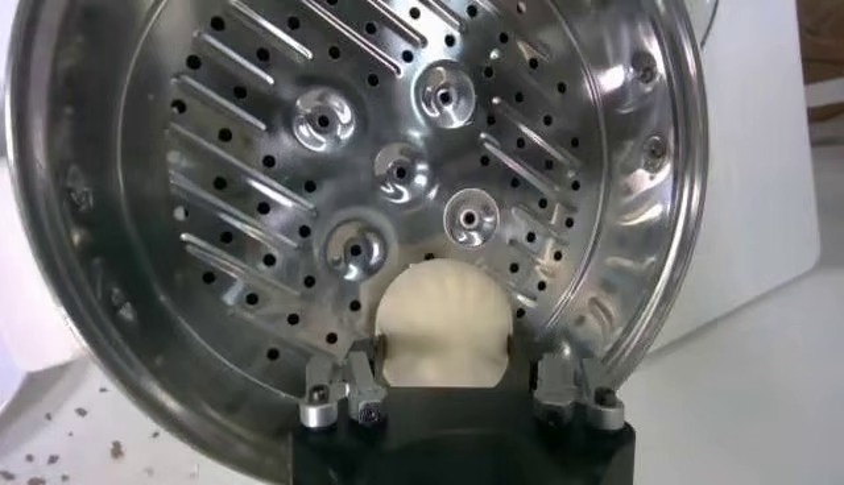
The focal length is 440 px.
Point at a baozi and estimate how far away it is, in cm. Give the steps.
Position in the image: (445, 323)
Endpoints: (376, 322), (512, 322)
Apparent size = 512 - 376 = 136 px
Physical size ≈ 7.3 cm
Depth = focal length · physical size / apparent size = 440 · 7.3 / 136 = 23.6 cm
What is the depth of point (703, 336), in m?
0.532
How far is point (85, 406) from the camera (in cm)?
33.6
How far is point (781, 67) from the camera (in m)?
0.556
